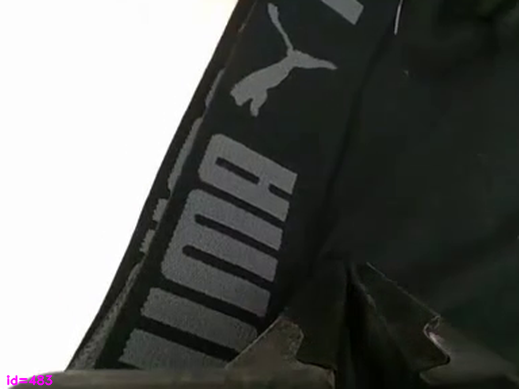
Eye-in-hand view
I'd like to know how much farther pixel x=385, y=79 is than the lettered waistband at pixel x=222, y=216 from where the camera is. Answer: 2.6 cm
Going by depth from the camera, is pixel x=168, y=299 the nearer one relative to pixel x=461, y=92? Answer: Yes
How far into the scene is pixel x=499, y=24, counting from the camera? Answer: 14.3 cm
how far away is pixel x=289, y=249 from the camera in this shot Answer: 11.4 cm
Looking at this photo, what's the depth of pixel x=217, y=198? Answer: 10.9 cm
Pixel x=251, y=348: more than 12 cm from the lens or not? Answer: No
